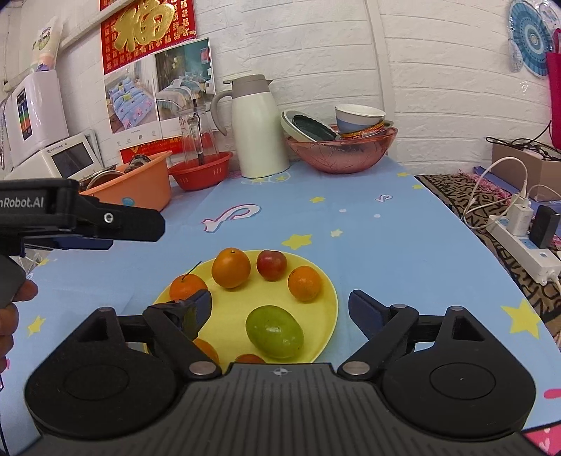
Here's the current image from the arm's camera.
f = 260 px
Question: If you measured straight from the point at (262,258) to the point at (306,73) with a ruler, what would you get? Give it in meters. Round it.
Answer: 0.57

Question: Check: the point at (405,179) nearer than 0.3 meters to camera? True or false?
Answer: False.

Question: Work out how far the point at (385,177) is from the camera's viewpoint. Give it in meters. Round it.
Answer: 0.50

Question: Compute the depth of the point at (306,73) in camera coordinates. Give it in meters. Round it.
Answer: 0.61

